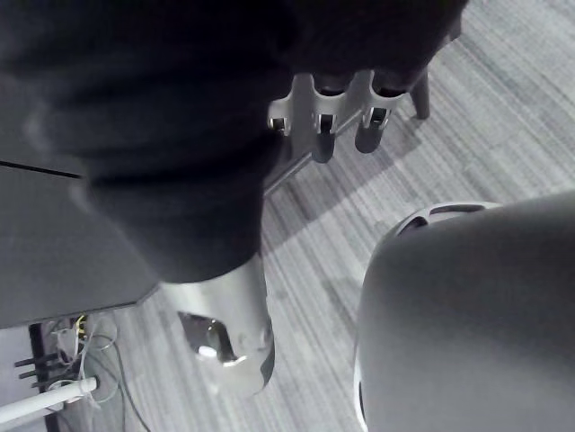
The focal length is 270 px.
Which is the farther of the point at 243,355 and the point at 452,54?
the point at 452,54

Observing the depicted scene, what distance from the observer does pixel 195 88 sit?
0.048m

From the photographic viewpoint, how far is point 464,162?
1.665 feet

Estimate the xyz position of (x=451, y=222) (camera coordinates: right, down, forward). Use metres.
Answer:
(0.094, -0.002, 0.150)

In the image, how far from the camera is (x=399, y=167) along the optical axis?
564 mm

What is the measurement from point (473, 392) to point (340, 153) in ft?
1.884

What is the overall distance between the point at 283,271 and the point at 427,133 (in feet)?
1.433

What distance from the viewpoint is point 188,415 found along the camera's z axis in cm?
80.8

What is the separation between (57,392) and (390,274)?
4.710 feet

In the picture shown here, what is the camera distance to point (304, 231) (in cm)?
66.0

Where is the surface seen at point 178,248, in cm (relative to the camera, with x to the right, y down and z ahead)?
(-2.4, 0.5, 6.4)

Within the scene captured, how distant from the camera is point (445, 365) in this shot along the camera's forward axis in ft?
0.402

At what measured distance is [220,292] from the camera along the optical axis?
7.0 centimetres

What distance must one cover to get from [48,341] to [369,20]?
167.9 cm

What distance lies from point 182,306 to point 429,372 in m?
0.119

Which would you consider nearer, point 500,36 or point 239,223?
point 239,223

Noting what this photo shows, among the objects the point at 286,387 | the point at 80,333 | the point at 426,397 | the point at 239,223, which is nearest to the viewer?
the point at 239,223

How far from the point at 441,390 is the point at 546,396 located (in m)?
0.037

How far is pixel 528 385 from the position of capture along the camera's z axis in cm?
10.2

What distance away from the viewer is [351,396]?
58.1 centimetres

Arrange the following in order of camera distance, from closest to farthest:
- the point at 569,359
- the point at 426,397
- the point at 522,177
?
the point at 569,359
the point at 426,397
the point at 522,177

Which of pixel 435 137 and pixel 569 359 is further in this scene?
pixel 435 137

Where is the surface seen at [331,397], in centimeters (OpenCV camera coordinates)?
(11.0, 38.2, 60.2)
